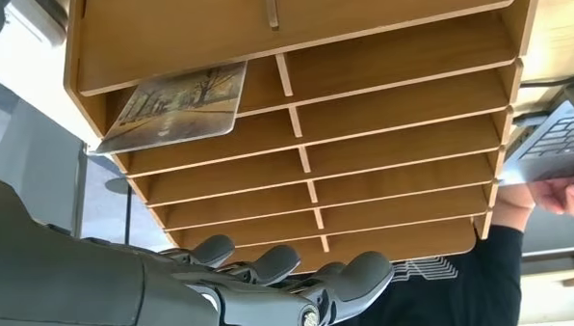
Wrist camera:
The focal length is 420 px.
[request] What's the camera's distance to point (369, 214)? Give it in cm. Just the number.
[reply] 25.8
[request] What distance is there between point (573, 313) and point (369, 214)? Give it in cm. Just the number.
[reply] 271.9
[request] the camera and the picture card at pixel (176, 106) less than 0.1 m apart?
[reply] no
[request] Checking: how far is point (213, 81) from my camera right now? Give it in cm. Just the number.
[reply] 18.0
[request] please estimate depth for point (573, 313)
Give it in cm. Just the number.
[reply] 235.2
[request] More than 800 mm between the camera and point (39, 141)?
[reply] yes
